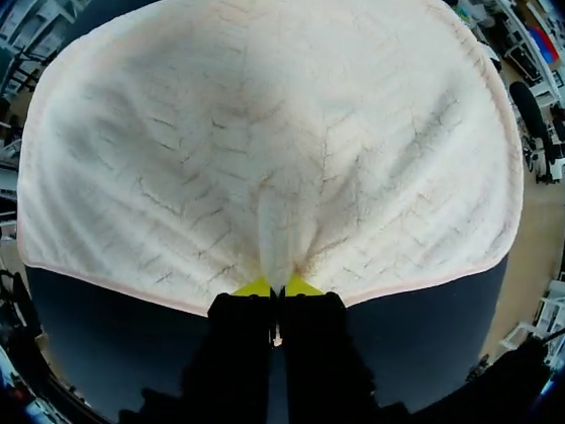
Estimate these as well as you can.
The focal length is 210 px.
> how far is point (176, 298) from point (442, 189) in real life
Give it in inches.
8.3 inches or so.
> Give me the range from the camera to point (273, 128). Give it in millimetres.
I'd say 126 millimetres.
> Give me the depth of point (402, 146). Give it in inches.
Roughly 4.9 inches from the viewpoint.
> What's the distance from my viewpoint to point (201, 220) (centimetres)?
Looks like 12.7 centimetres.
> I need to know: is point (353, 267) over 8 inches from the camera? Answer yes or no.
no
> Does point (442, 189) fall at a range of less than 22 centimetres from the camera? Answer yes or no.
yes
